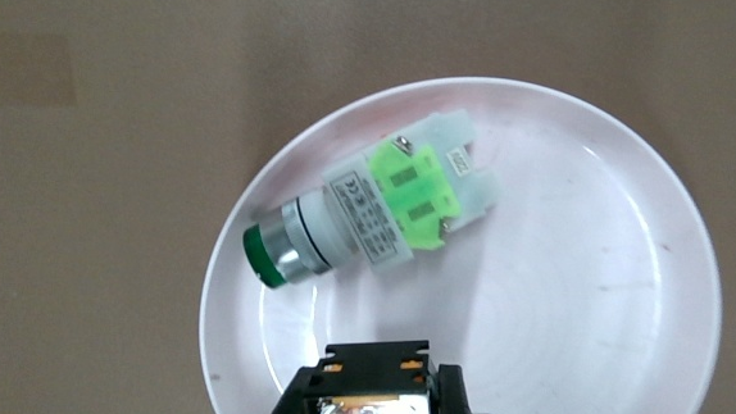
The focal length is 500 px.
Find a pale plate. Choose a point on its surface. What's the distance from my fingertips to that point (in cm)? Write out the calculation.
Where the fingertips would meet: pixel (379, 394), depth: about 16.4 cm
Pale plate: pixel (573, 303), depth: about 19.1 cm
Forward = object depth - fingertip depth = 19.1 - 16.4 = 2.7 cm
Right of the fingertips: about 7.3 cm
Down from the fingertips: about -2.5 cm
Distance = sqrt(forward^2 + right^2 + down^2) = sqrt(2.7^2 + 7.3^2 + (-2.5)^2) = 8.2 cm
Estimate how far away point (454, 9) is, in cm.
16.9
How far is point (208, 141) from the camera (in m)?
0.174
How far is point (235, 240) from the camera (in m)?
0.167
